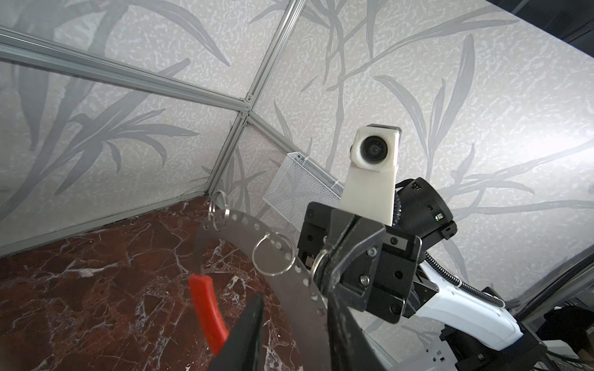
> Depth to the spot at pixel <263, 357>, please.
1: 36.1 centimetres
2: 52.4 centimetres
2
> Compute the depth of the spot at pixel <524, 286> in camera coordinates.
1: 30.6 centimetres
2: 110.1 centimetres
3: 58.1 centimetres
3
> In this picture, how far from the camera is the spot at pixel <204, 281>?
1: 10.1 centimetres
2: 18.0 centimetres
3: 32.0 centimetres
4: 56.9 centimetres
1
> The spot at pixel <155, 234> or the spot at pixel <394, 237>, farther from camera?
1: the spot at pixel <155, 234>
2: the spot at pixel <394, 237>
1
